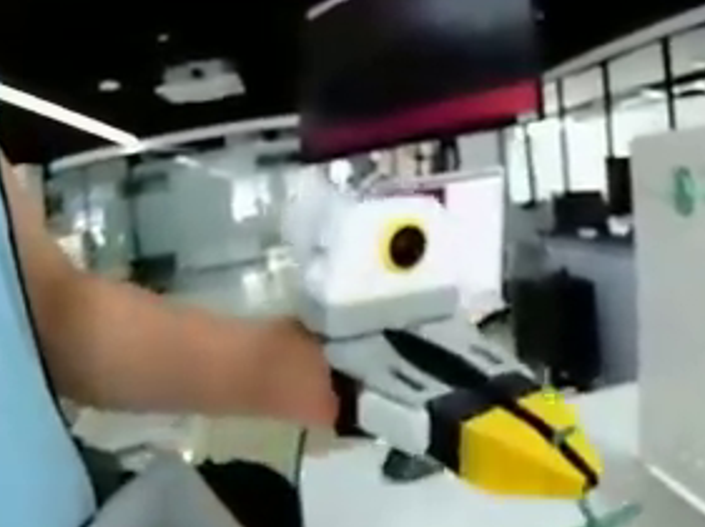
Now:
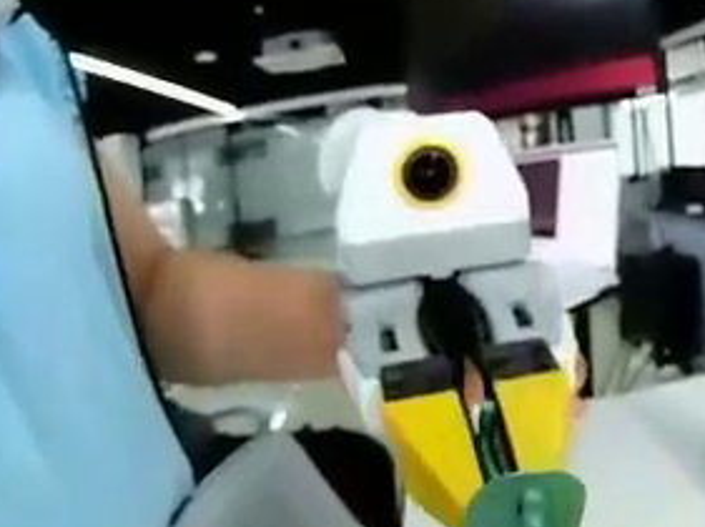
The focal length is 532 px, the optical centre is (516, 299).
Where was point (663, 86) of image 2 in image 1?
[549, 113]
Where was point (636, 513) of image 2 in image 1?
[527, 526]
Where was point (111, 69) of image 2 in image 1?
[18, 96]
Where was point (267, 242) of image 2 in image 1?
[168, 276]
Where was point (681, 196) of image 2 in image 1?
[574, 221]
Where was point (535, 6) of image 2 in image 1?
[423, 37]
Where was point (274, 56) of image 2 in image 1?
[176, 85]
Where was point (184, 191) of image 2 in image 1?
[85, 224]
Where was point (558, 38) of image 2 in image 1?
[443, 68]
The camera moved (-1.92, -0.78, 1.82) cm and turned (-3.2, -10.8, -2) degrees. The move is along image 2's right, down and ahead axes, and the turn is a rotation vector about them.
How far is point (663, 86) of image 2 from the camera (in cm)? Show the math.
Same point in image 1: (549, 113)
Lens distortion: too large to triangulate
Depth ≈ 68.4 cm
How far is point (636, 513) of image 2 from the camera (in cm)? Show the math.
Same point in image 1: (527, 526)
Lens distortion: too large to triangulate
Depth ≈ 47.9 cm
